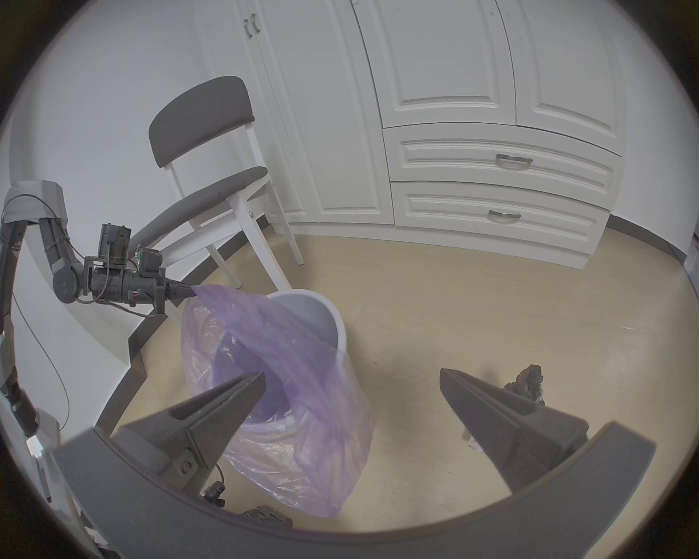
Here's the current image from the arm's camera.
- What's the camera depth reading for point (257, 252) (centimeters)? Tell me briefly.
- The depth is 35.9 centimetres.
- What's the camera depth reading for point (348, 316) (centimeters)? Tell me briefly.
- The depth is 56.5 centimetres.
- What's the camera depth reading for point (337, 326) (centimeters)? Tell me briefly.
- The depth is 25.0 centimetres.
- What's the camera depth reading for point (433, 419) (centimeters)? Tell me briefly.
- The depth is 31.2 centimetres.
